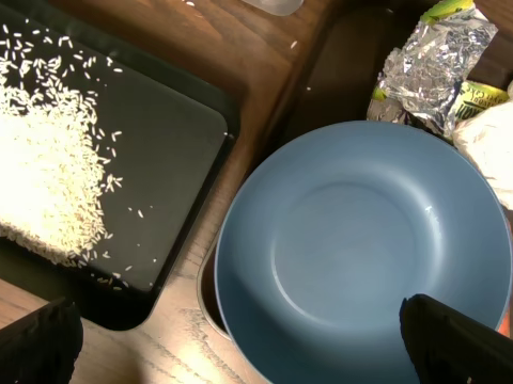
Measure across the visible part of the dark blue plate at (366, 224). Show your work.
Physical size ≈ 19.7 cm
Opposite edges: (217, 252), (511, 252)
Size in pixels = 511 - 217 = 294 px
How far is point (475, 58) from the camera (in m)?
0.225
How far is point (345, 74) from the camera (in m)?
0.271
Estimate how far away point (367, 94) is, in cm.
27.3
